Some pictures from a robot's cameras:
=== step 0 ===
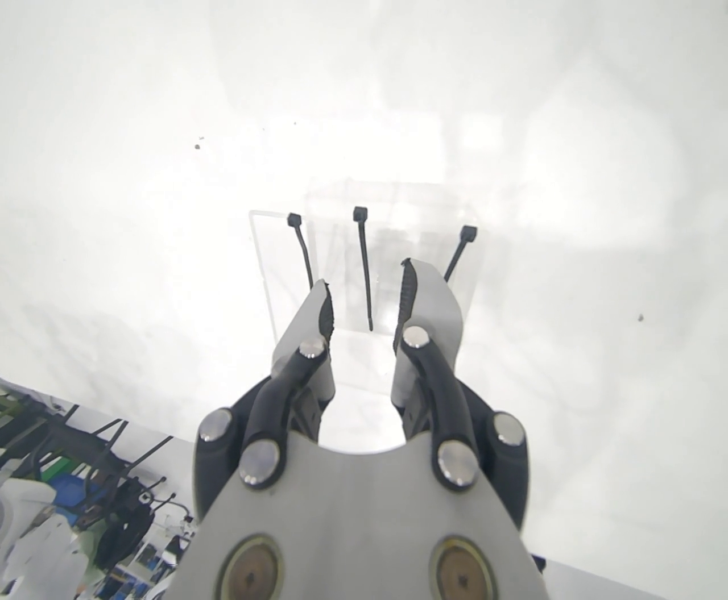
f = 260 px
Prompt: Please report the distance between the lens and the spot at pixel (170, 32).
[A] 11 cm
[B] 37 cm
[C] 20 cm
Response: A

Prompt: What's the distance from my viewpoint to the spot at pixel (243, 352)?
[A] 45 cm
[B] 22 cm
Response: B

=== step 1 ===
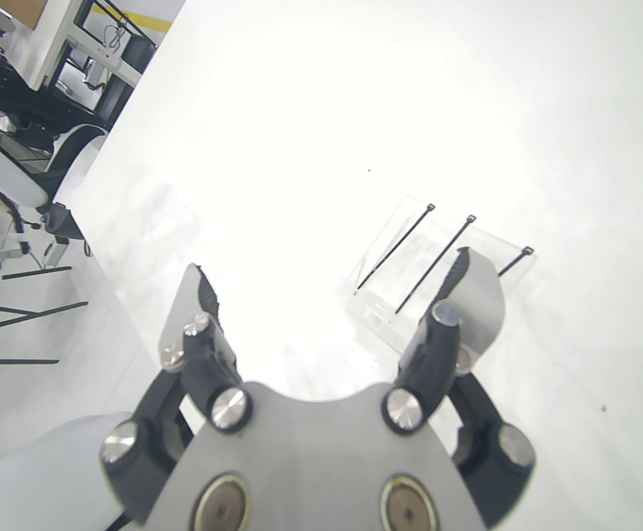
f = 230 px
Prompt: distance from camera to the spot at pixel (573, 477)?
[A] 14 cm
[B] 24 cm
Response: A

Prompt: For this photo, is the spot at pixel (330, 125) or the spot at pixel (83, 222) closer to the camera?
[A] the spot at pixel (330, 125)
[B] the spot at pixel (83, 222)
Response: A

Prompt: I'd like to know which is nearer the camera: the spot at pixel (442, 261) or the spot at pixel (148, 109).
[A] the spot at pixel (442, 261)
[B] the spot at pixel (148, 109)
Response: A

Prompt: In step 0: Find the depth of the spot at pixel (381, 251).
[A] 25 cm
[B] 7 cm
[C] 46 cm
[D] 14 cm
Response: D

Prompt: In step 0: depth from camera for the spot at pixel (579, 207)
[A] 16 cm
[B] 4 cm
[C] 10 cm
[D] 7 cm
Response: C

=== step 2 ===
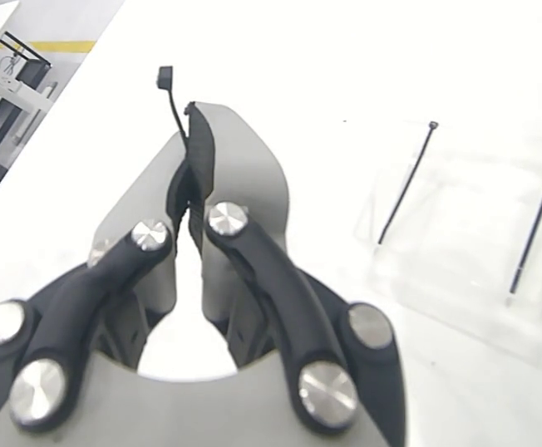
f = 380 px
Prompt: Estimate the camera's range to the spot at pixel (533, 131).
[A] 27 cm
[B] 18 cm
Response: A

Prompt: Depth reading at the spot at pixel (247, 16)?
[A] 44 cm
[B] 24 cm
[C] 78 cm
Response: A

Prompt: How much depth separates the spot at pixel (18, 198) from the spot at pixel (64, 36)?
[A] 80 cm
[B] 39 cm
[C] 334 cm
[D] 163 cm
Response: D

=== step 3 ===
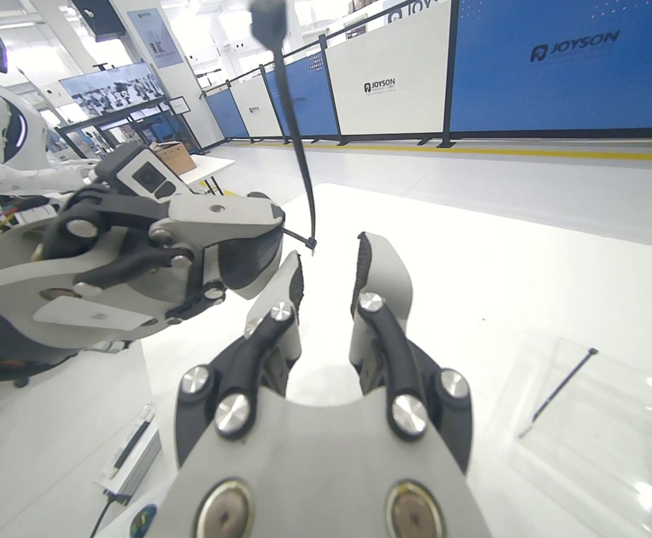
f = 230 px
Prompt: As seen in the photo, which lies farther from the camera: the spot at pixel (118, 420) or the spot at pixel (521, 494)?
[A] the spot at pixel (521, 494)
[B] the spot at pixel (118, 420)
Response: B

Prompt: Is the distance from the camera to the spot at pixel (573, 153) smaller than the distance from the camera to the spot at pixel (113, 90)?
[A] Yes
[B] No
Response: A

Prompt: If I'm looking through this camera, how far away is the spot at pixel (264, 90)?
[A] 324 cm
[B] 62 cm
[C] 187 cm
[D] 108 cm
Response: A

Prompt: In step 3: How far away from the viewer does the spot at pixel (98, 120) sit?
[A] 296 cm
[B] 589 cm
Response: A

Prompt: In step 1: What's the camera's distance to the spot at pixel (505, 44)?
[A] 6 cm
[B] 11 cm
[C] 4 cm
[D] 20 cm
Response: D

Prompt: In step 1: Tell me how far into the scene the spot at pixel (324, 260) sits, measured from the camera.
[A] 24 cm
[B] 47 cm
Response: A

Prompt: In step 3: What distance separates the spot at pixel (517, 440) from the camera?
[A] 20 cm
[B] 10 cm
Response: A

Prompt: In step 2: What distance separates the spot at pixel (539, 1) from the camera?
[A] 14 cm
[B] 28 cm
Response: B

